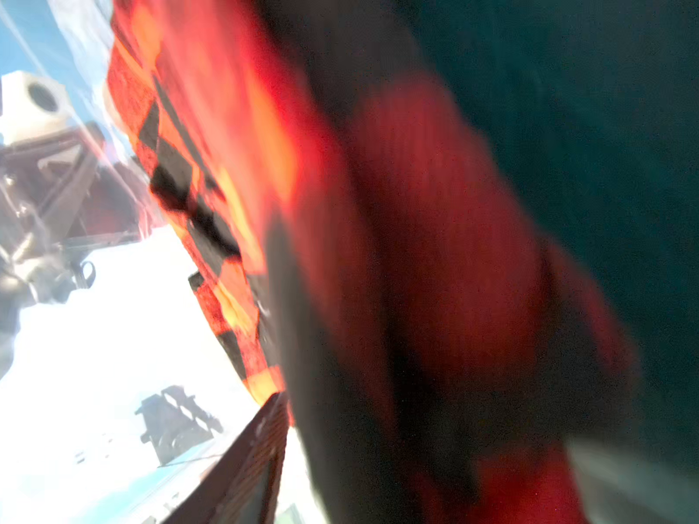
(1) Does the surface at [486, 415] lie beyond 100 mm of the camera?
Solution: Nope.
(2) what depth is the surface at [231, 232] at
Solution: About 174 mm.
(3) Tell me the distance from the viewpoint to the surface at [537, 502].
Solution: About 70 mm.
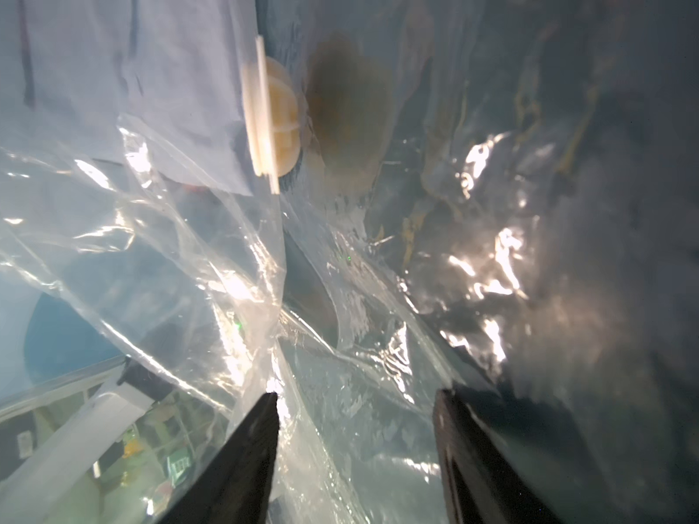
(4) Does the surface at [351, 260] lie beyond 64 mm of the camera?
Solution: Yep.
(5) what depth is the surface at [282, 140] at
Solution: About 110 mm.
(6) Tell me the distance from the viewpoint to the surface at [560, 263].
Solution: About 55 mm.
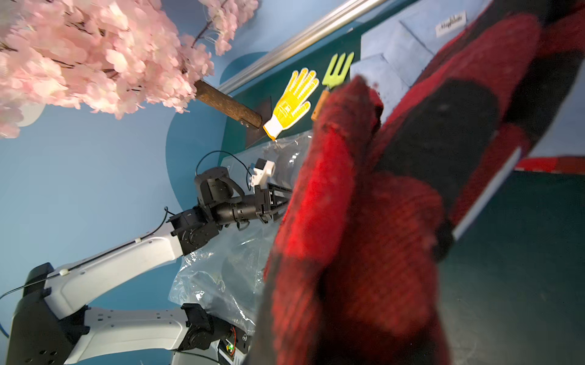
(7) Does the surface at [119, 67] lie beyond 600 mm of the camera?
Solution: Nope.
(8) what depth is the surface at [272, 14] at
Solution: About 563 mm.
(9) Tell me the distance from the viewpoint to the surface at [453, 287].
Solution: About 303 mm.
